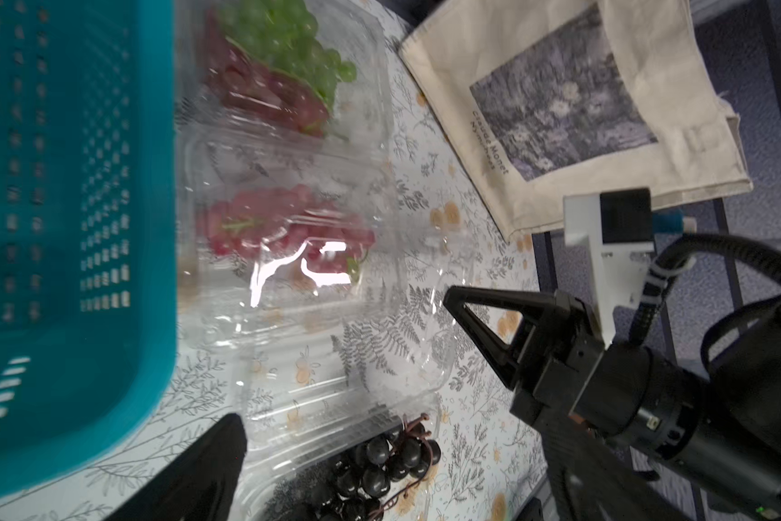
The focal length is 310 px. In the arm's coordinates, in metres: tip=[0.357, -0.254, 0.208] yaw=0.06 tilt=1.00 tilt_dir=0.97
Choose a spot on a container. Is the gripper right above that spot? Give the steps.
Container: pixel (62, 282)
Spot straight below the gripper: (215, 374)
Error right in the image: about -0.089 m
Error up in the image: about 0.054 m
Image right, in the arm's axes = (cos(yaw), sin(yaw)) = (cos(0.06), sin(0.06)) = (0.998, 0.060)
Image up, in the arm's axes = (-sin(yaw), cos(yaw)) = (-0.060, 0.998)
Move = error right * image right + error up * image up = -0.089 * (0.998, 0.060) + 0.054 * (-0.060, 0.998) = (-0.092, 0.049) m
Target = tip + move = (0.357, -0.254) + (-0.092, 0.049) = (0.265, -0.205) m
Distance to move = sqrt((-0.092)^2 + 0.049^2) = 0.104 m
Lined up (within 0.02 m)? 0.104 >= 0.02, so no
